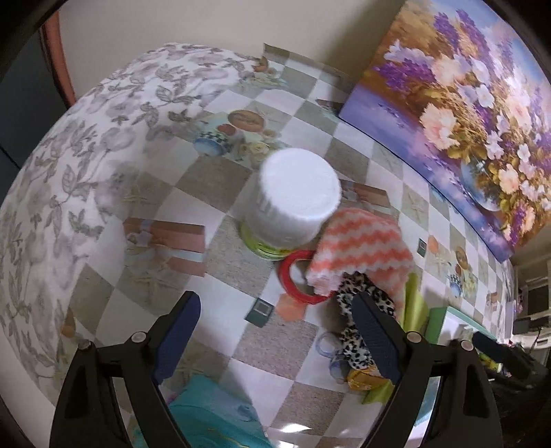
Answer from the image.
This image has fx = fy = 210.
Question: In terms of distance from the camera, does pixel x=374, y=97 exceed pixel x=342, y=354?
Answer: yes

Question: If I'm looking through this camera, how far away is pixel x=196, y=262 in centimeters? No need to be exact. Just the number.
Answer: 19

Question: distance from camera to pixel x=381, y=204 in centimeters? No need to be exact. Just the number.
Answer: 26

Question: Tell me the distance from the viewpoint to pixel x=252, y=254. (in centimeters) No need to be exact. Just the number.
Answer: 20

Question: Where along the depth axis is pixel x=337, y=158, counting from the camera in centimeters? No need to be exact. Just the number.
Answer: 27

Question: So how far away from us is pixel x=166, y=238 in this picture in centimeters? No need to be exact. Just the number.
Answer: 19

Question: Estimate the distance that separates pixel x=337, y=158 and pixel x=342, y=354. (in centimeters) No need to be exact. Just the number.
Answer: 25

